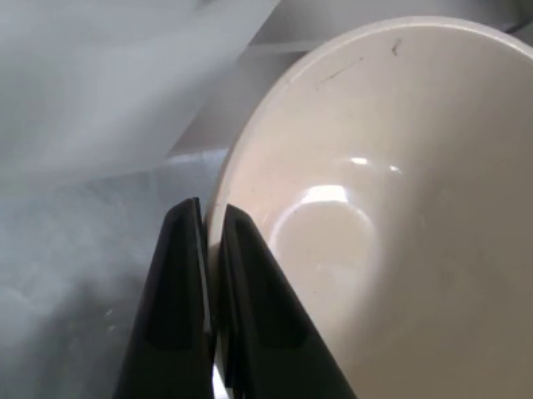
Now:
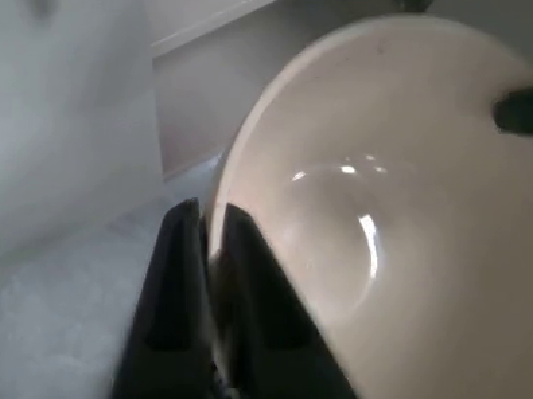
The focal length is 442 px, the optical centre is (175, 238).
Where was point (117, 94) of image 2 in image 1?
[192, 79]
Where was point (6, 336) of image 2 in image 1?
out of view
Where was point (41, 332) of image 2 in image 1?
out of view
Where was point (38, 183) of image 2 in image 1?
[82, 126]
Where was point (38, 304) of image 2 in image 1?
[0, 235]
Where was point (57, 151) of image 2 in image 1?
[118, 106]
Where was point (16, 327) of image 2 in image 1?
out of view
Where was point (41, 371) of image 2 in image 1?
out of view
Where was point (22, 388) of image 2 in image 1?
out of view
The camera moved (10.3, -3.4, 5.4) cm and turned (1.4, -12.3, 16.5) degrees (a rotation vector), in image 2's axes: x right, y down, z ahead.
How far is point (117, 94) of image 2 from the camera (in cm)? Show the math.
Match in image 1: (192, 79)
Lens distortion: small
Without the rotation = (192, 79) rotated by (-1.4, 12.3, -16.5) degrees = (242, 76)
Disparity in x = 242 − 117 = 125 px
Pixels from centre = 242 − 175 = 67 px
Depth = (focal length × move right − pixels from centre × move ahead) / disparity = (442 × 10.3 − 67 × 5.4) / 125 = (4552.6 − 361.8) / 125 = 4190.8 / 125 = 33.5 cm
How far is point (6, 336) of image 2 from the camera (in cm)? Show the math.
Match in image 1: out of view, so can't triangulate
Depth by eye ≈ 68.8 cm
